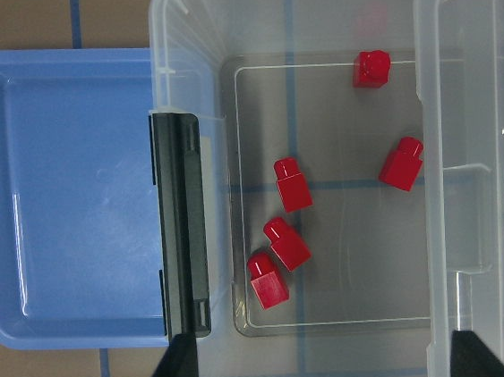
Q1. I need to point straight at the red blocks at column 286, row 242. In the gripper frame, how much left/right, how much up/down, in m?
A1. left: 0.017 m, down: 0.032 m

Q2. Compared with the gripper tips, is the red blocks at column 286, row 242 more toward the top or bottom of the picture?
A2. top

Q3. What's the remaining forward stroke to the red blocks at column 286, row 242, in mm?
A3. ~295 mm

